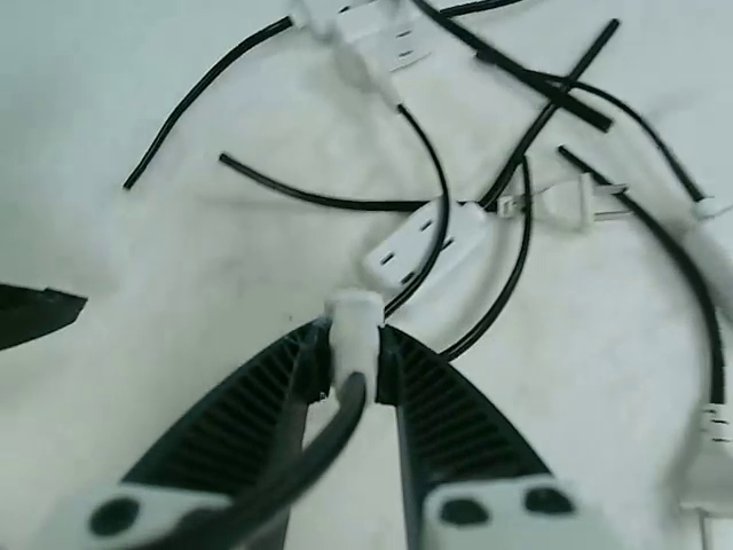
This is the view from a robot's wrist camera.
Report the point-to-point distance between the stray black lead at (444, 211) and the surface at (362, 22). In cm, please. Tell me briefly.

About 10.4 cm, straight-line.

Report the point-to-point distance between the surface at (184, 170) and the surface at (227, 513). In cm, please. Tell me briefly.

About 21.7 cm, straight-line.

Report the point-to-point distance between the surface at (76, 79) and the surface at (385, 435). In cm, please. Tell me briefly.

About 26.0 cm, straight-line.

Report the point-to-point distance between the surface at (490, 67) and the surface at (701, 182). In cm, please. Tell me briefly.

About 11.1 cm, straight-line.

